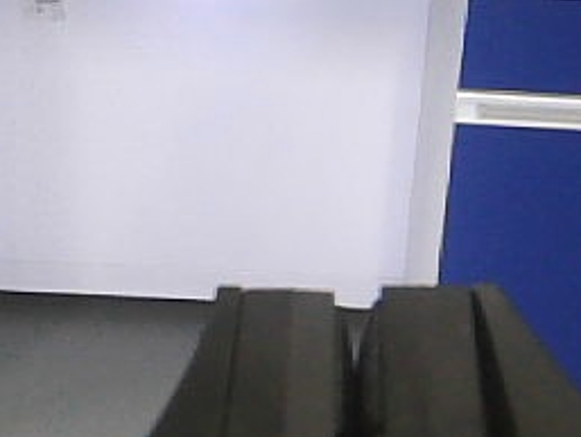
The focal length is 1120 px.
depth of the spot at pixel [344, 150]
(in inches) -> 62.3 in
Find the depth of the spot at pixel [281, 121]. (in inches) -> 61.6 in
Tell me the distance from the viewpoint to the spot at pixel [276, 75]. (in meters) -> 1.532 m
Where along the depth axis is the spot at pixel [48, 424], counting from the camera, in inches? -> 59.5 in
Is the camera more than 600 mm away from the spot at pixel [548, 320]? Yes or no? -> Yes
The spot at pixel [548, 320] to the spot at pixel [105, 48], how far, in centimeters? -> 69.0 cm
